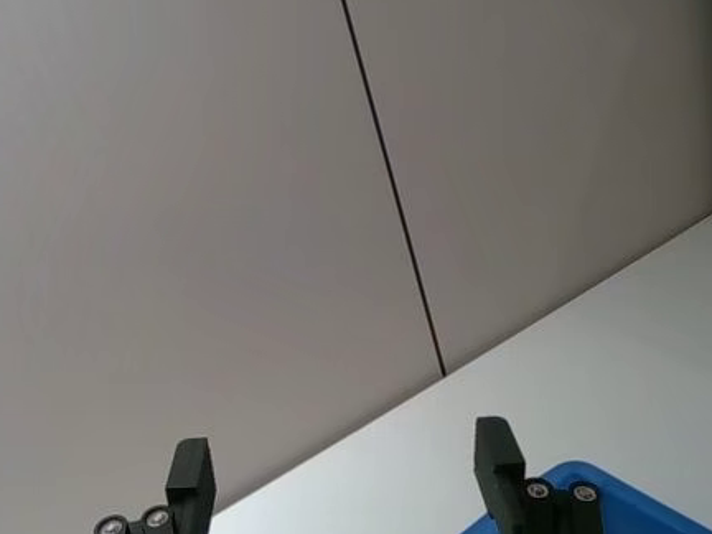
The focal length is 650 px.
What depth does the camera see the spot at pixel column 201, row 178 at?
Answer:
Approx. 47.1 cm
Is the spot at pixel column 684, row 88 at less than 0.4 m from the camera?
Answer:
No
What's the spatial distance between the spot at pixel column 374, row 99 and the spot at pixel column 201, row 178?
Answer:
Approx. 16.1 cm
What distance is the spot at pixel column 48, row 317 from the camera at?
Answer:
Approx. 43.5 cm
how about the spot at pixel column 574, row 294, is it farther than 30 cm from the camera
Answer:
Yes
